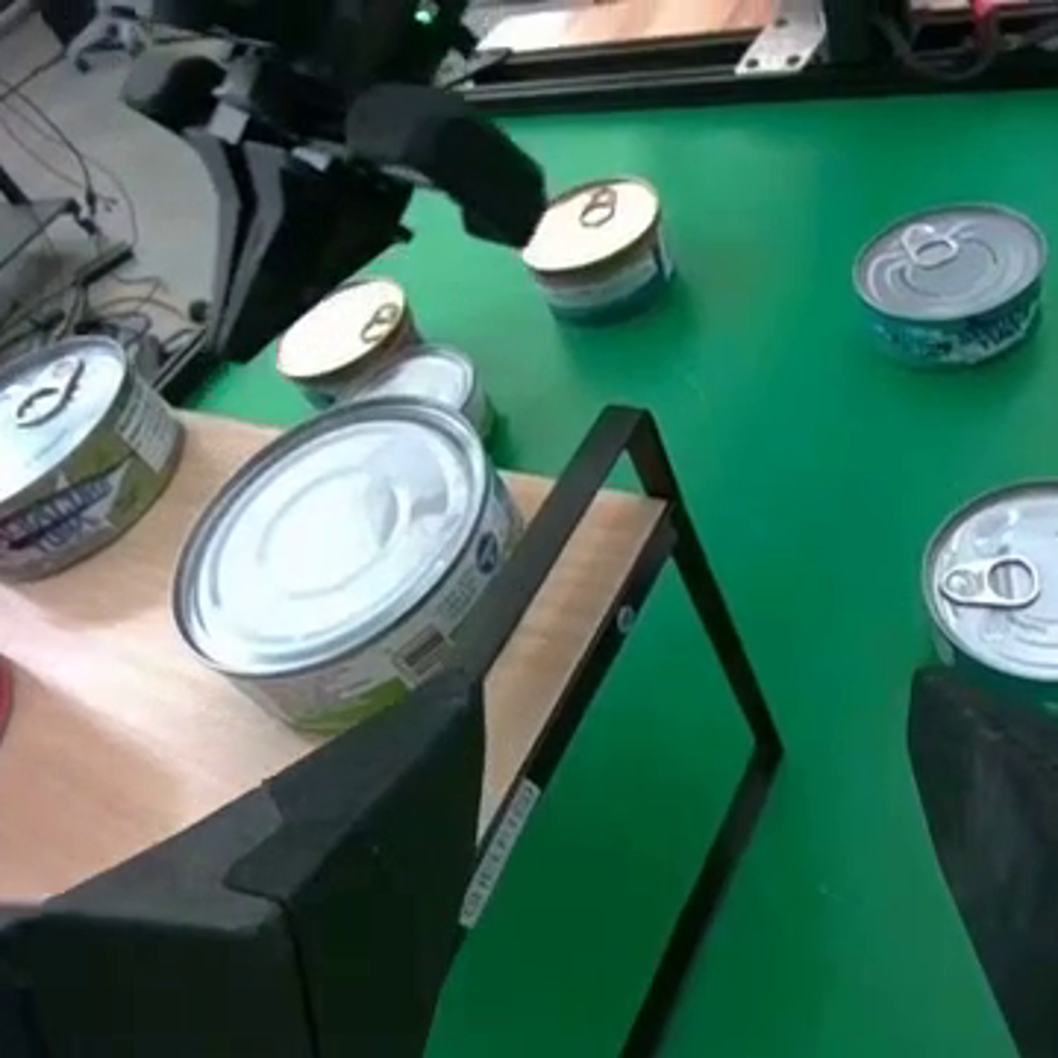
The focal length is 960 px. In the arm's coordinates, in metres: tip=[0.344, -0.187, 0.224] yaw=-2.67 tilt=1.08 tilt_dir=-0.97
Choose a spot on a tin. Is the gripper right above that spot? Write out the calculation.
Tin: at (1056, 589)
Going straight down, the gripper lands: below the image
Offset right in the image ≈ 0.096 m
Offset up in the image ≈ 0.141 m
Image right, in the arm's axes = (cos(yaw), sin(yaw)) = (cos(-2.67), sin(-2.67)) = (-0.891, -0.454)
Image up, in the arm's axes = (-sin(yaw), cos(yaw)) = (0.454, -0.891)
Move = offset right × image right + offset up × image up = 0.096 × (-0.891, -0.454) + 0.141 × (0.454, -0.891) = (-0.022, -0.169) m
New position = tip + move = (0.344, -0.187) + (-0.022, -0.169) = (0.322, -0.356) m
Distance to move = √((-0.022)² + (-0.169)²) = 0.170 m
Lined up (within 0.02 m)? 0.170 ≥ 0.02, so no
